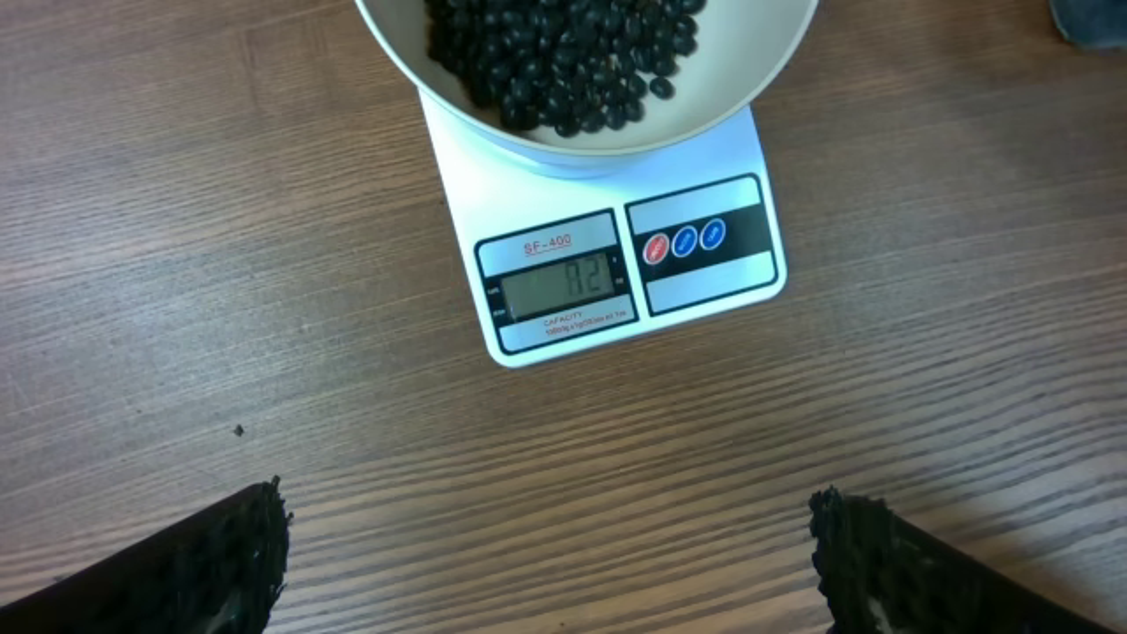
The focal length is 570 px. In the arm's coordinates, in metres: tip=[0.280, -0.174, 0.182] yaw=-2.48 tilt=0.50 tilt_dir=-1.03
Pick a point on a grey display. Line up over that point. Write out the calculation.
Grey display: at (560, 284)
Going straight down, the gripper lands at: (537, 399)
Error right in the image ≈ 0.010 m
Error up in the image ≈ 0.057 m
Image right, in the arm's axes = (cos(yaw), sin(yaw)) = (cos(-2.48), sin(-2.48)) = (-0.789, -0.614)
Image up, in the arm's axes = (-sin(yaw), cos(yaw)) = (0.614, -0.789)
Move = error right × image right + error up × image up = 0.010 × (-0.789, -0.614) + 0.057 × (0.614, -0.789) = (0.027, -0.051) m
New position = tip + move = (0.280, -0.174) + (0.027, -0.051) = (0.307, -0.225) m
Length of the move = √(0.027² + (-0.051)²) = 0.058 m
Lined up already (within 0.02 m)? 0.058 ≥ 0.02, so no
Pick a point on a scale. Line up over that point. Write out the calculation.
Scale: at (705, 291)
Going straight down, the gripper lands at: (537, 399)
Error right in the image ≈ 0.081 m
Error up in the image ≈ 0.055 m
Image right, in the arm's axes = (cos(yaw), sin(yaw)) = (cos(-2.48), sin(-2.48)) = (-0.789, -0.614)
Image up, in the arm's axes = (-sin(yaw), cos(yaw)) = (0.614, -0.789)
Move = error right × image right + error up × image up = 0.081 × (-0.789, -0.614) + 0.055 × (0.614, -0.789) = (-0.030, -0.093) m
New position = tip + move = (0.280, -0.174) + (-0.030, -0.093) = (0.250, -0.267) m
Length of the move = √((-0.030)² + (-0.093)²) = 0.098 m
Lined up already (within 0.02 m)? 0.098 ≥ 0.02, so no
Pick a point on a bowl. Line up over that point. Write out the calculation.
Bowl: at (749, 80)
Going straight down, the gripper lands at: (537, 399)
Error right in the image ≈ 0.072 m
Error up in the image ≈ 0.124 m
Image right, in the arm's axes = (cos(yaw), sin(yaw)) = (cos(-2.48), sin(-2.48)) = (-0.789, -0.614)
Image up, in the arm's axes = (-sin(yaw), cos(yaw)) = (0.614, -0.789)
Move = error right × image right + error up × image up = 0.072 × (-0.789, -0.614) + 0.124 × (0.614, -0.789) = (0.019, -0.142) m
New position = tip + move = (0.280, -0.174) + (0.019, -0.142) = (0.299, -0.316) m
Length of the move = √(0.019² + (-0.142)²) = 0.143 m
Lined up already (within 0.02 m)? 0.143 ≥ 0.02, so no
